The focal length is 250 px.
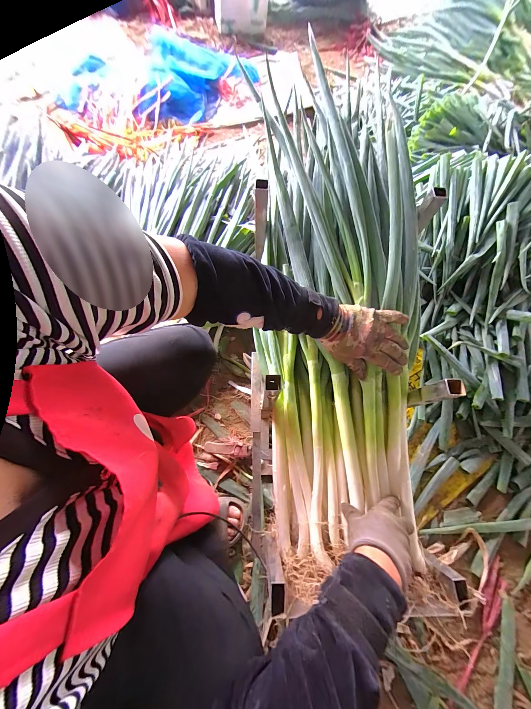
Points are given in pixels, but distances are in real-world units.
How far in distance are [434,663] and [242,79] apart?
2194 mm

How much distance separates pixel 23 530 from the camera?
0.167 meters

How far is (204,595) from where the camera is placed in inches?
12.33

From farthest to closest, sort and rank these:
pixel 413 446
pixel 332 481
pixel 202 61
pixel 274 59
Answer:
pixel 274 59 > pixel 202 61 > pixel 413 446 > pixel 332 481

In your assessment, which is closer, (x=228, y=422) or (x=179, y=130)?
(x=228, y=422)

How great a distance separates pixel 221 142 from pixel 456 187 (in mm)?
1007

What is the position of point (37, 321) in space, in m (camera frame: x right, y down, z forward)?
(-0.176, -0.025, 0.191)

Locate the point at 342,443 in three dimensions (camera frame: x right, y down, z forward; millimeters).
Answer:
(141, 162, 453)

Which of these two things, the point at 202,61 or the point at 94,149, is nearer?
the point at 94,149

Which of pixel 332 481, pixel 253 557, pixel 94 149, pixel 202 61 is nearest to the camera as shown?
pixel 332 481

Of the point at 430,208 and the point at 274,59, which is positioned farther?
the point at 274,59

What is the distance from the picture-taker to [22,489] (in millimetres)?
181

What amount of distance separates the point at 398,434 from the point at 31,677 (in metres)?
0.502

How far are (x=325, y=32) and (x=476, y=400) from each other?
2.174 metres

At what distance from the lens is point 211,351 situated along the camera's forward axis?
18.07 inches

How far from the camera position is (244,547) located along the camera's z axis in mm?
638

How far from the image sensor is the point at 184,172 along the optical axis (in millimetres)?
1007

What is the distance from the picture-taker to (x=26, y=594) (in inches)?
6.06

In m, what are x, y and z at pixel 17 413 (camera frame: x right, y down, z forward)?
(-0.179, 0.042, 0.179)

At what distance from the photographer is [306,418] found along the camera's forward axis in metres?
0.511

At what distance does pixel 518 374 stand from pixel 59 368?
3.408ft

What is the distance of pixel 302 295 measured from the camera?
37.5cm

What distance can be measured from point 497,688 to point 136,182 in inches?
71.27
